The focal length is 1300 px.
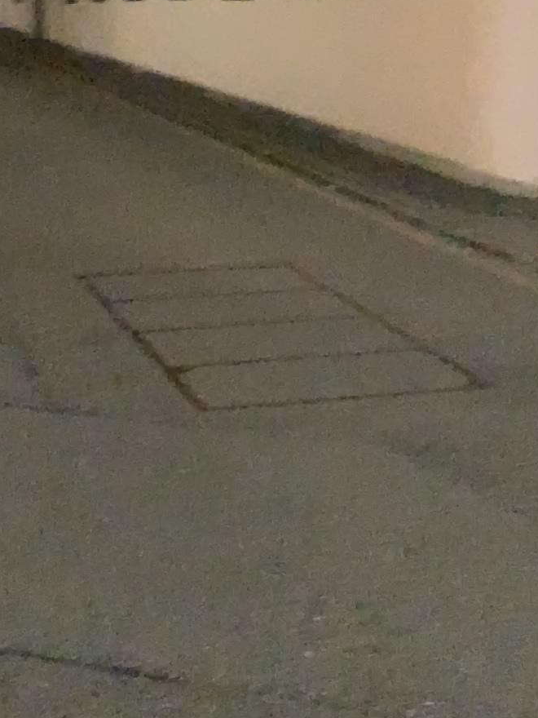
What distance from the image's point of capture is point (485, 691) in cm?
293

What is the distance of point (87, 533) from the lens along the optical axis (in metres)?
3.62

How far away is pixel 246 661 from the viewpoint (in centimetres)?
300

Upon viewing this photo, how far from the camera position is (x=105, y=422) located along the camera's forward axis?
177 inches

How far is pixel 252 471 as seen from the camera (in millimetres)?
4111

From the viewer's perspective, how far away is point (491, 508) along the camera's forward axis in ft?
12.8

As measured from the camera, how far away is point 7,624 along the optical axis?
10.2ft
